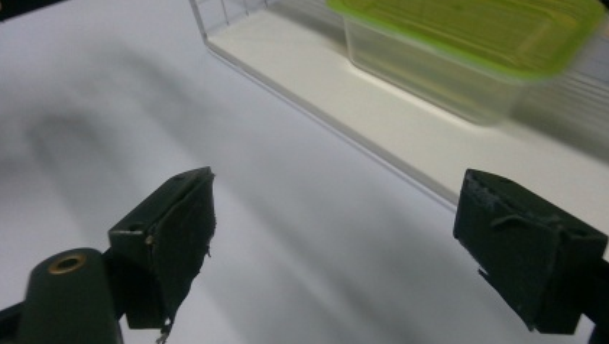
Operator: Give the 3D distance separating the spot at pixel x=47, y=136 and the container near x=460, y=48. Use cm. Roughly is fine. Number only.
Robot: 31
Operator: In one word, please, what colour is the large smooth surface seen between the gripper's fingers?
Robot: White
Operator: Check whether the spot at pixel x=96, y=42 lies at a greater depth than the spot at pixel x=392, y=214. Write 1 for yes and 0 for no.
Robot: 1
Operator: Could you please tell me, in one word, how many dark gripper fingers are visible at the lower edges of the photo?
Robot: Two
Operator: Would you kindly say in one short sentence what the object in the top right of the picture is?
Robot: It is a clear plastic container with a green lid.
